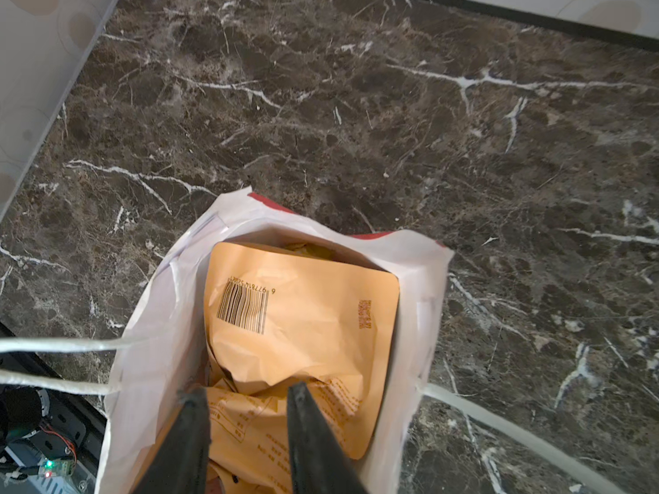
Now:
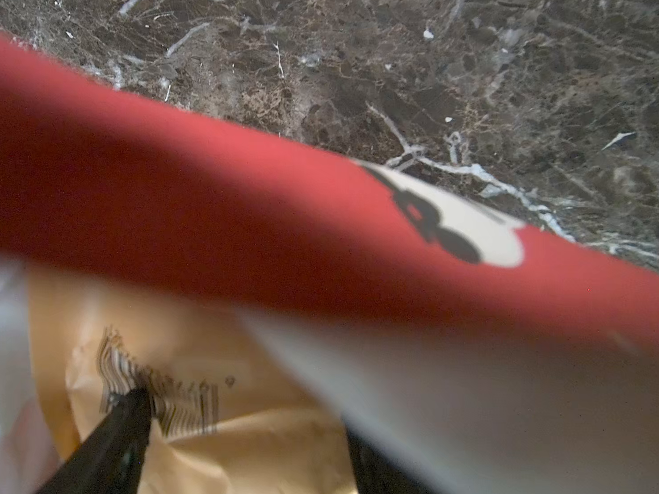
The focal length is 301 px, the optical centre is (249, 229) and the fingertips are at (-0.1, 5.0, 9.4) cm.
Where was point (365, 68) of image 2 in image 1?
[352, 187]
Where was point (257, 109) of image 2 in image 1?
[290, 201]
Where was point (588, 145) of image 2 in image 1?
[474, 242]
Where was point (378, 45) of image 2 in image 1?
[359, 177]
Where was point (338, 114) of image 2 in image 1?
[336, 209]
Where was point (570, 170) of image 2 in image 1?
[465, 254]
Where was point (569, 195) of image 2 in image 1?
[466, 269]
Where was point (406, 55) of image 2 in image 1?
[374, 183]
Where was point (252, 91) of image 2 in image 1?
[289, 192]
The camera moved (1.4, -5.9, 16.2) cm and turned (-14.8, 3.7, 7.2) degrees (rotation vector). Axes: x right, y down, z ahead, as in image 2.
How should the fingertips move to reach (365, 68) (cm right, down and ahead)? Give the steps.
Same point in image 1: (352, 187)
Lens distortion: small
Corrected for the turn = (352, 187) rotated by (14.8, -3.7, -7.2) degrees = (326, 92)
Shift in x = 326 − 365 = -39 px
Pixels from centre = 326 − 249 = 77 px
Depth = (focal length × move right − pixels from centre × move ahead) ÷ shift = (301 × 1.4 − 77 × 16.2) ÷ (-39) = (421.4 − 1247.4) ÷ (-39) = -826 ÷ (-39) = 21.2 cm
Right of the camera ≈ 8.3 cm
Down from the camera ≈ -10.6 cm
From the fingertips = (right, down, depth) − fingertips = (8.3, -10.6, 21.2) − (-0.1, 5.0, 9.4) = (8.4, -15.6, 11.8) cm
Is that point where the fingertips would close? no
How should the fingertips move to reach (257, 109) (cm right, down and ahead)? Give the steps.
Same point in image 1: (290, 201)
Lens distortion: small
Corrected for the turn = (290, 201) rotated by (14.8, -3.7, -7.2) degrees = (263, 115)
Shift in x = 263 − 257 = 6 px, too small to triangulate
Depth ≈ 23.6 cm
Right of the camera ≈ 0.7 cm
Down from the camera ≈ -8.8 cm
From the fingertips = (right, down, depth) − fingertips = (0.7, -8.8, 23.6) − (-0.1, 5.0, 9.4) = (0.8, -13.8, 14.2) cm
Is that point where the fingertips would close? no
